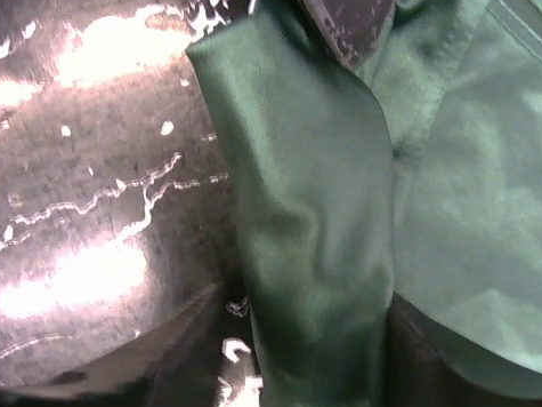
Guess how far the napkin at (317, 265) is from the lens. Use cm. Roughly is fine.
Estimated at 12 cm.
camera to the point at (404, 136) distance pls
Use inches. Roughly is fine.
Close to 6 in.
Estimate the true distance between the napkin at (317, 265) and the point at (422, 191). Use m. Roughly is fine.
Straight line: 0.06 m.
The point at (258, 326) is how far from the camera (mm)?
Roughly 130 mm from the viewpoint.
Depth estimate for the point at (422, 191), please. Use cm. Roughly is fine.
Roughly 16 cm.
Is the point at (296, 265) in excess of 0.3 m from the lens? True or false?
false
